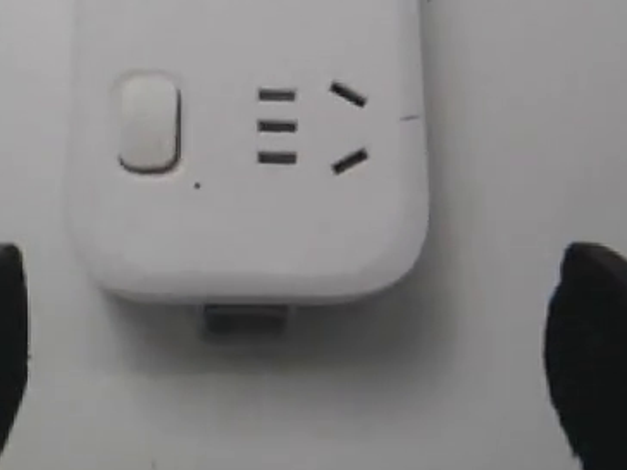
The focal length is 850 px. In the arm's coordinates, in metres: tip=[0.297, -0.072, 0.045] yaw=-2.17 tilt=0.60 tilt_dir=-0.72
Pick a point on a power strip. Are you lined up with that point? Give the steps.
Power strip: at (255, 83)
Going straight down, the gripper lands at: (268, 331)
Gap right in the image ≈ -0.005 m
Gap up in the image ≈ 0.048 m
Image right, in the arm's axes = (cos(yaw), sin(yaw)) = (cos(-2.17), sin(-2.17)) = (-0.564, -0.826)
Image up, in the arm's axes = (-sin(yaw), cos(yaw)) = (0.826, -0.564)
Move = gap right * image right + gap up * image up = -0.005 * (-0.564, -0.826) + 0.048 * (0.826, -0.564) = (0.042, -0.023) m
Goal = tip + move = (0.297, -0.072) + (0.042, -0.023) = (0.339, -0.095) m
Distance to move = sqrt(0.042^2 + (-0.023)^2) = 0.048 m
Lined up (within 0.02 m)? 0.048 >= 0.02, so no
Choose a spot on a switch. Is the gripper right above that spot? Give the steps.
Switch: at (150, 123)
Going straight down, the gripper lands at: (268, 331)
Gap right in the image ≈ -0.026 m
Gap up in the image ≈ 0.039 m
Image right, in the arm's axes = (cos(yaw), sin(yaw)) = (cos(-2.17), sin(-2.17)) = (-0.564, -0.826)
Image up, in the arm's axes = (-sin(yaw), cos(yaw)) = (0.826, -0.564)
Move = gap right * image right + gap up * image up = -0.026 * (-0.564, -0.826) + 0.039 * (0.826, -0.564) = (0.047, -0.001) m
Goal = tip + move = (0.297, -0.072) + (0.047, -0.001) = (0.344, -0.073) m
Distance to move = sqrt(0.047^2 + (-0.001)^2) = 0.047 m
Lined up (within 0.02 m)? 0.047 >= 0.02, so no
